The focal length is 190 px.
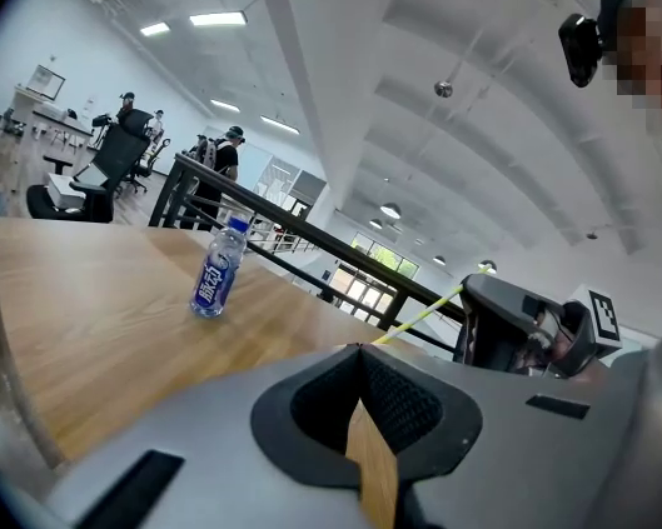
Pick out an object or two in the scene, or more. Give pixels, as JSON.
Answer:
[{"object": "straw", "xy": [426, 312]}]

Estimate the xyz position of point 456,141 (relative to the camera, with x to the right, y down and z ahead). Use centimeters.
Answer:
(228.3, -230.3, 265.9)

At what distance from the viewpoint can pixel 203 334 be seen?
12.50 inches

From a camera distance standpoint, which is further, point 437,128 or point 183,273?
point 437,128

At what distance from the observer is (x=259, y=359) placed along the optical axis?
34.0cm

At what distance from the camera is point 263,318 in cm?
47.6

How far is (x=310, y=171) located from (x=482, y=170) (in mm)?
4290

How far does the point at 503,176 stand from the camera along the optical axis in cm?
255.4

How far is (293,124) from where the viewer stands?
13.411 feet

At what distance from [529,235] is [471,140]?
3036mm

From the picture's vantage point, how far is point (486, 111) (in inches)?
69.58

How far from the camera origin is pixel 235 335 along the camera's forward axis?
36.5 cm

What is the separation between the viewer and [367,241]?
6.334m

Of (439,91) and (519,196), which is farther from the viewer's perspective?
(519,196)

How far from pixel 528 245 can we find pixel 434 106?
444.9 centimetres

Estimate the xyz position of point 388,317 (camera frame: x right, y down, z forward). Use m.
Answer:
(0.295, 0.278, 0.939)

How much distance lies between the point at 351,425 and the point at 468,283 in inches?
12.18

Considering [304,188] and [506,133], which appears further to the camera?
[304,188]
